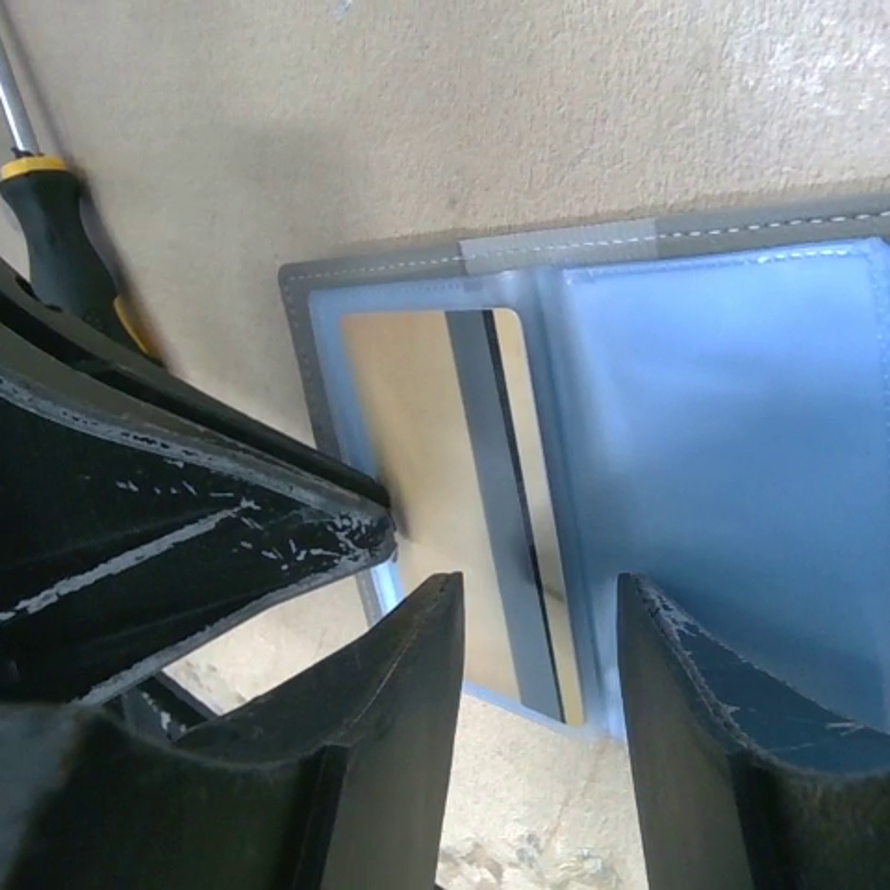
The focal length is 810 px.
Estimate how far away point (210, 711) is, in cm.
31.6
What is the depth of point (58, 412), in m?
0.123
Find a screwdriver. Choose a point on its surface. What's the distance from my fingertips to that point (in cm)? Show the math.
Where the fingertips would meet: at (537, 599), depth ≈ 14.8 cm
Screwdriver: at (71, 277), depth ≈ 22.9 cm
Ahead = object depth - fingertip depth = 22.9 - 14.8 = 8.1 cm
Right of the fingertips ≈ -13.5 cm
Down from the fingertips ≈ -7.8 cm
Total distance = √(ahead² + right² + down²) = √(8.1² + (-13.5)² + (-7.8)²) = 17.6 cm
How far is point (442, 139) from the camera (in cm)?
15.0
